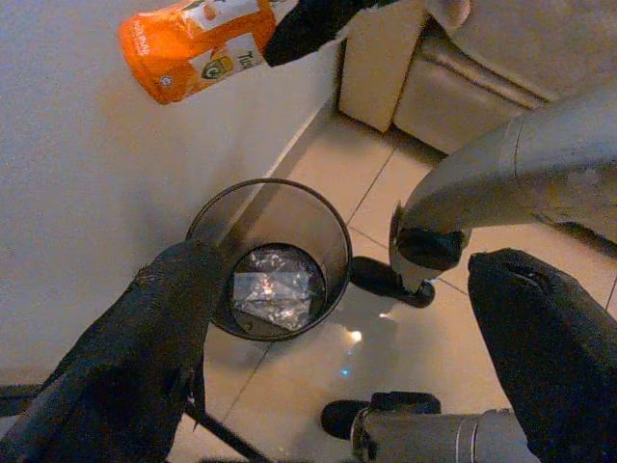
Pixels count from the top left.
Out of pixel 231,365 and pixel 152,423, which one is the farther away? pixel 231,365
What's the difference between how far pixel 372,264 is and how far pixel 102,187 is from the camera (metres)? 0.389 m
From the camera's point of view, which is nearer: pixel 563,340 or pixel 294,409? pixel 563,340
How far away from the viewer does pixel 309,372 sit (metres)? 0.751 m
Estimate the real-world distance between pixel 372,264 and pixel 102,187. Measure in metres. 0.519 m
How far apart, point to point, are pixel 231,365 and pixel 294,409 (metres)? 0.142 m
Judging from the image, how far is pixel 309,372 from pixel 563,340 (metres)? 0.724 m
